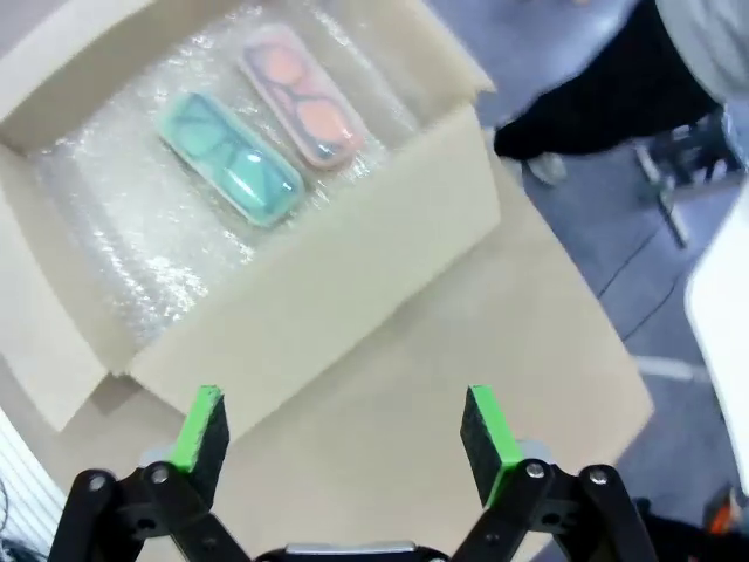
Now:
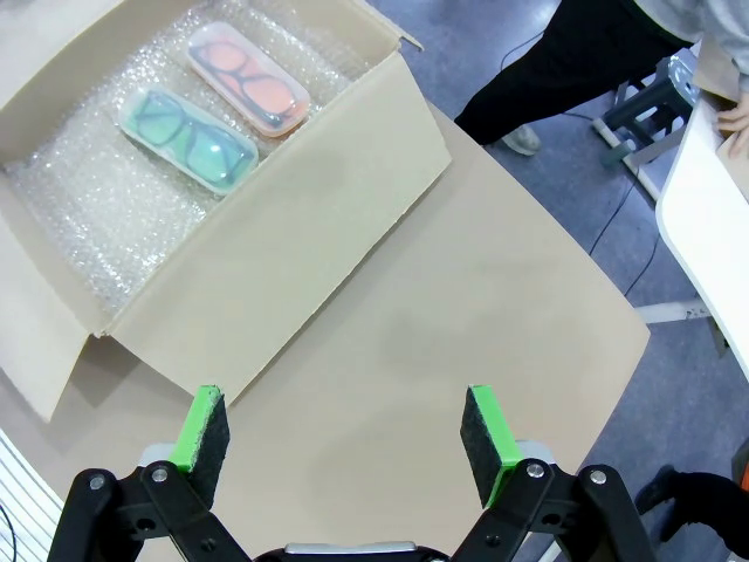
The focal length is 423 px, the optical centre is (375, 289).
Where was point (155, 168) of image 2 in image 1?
[187, 180]
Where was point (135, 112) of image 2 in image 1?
[174, 115]
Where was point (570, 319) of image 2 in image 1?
[583, 392]
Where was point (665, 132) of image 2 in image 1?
[705, 174]
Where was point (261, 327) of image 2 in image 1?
[284, 376]
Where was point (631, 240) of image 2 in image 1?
[651, 277]
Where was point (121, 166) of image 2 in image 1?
[152, 172]
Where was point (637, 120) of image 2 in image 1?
[681, 156]
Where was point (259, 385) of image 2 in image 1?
[272, 423]
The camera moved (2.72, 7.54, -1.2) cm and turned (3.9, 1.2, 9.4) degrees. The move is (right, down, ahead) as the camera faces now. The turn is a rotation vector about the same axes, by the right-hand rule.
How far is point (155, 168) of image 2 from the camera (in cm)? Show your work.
Match in image 1: (187, 180)
Lens distortion: too large to triangulate
Depth ≈ 37.5 cm
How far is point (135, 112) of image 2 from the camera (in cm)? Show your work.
Match in image 1: (174, 115)
Lens distortion: too large to triangulate
Depth ≈ 37.4 cm
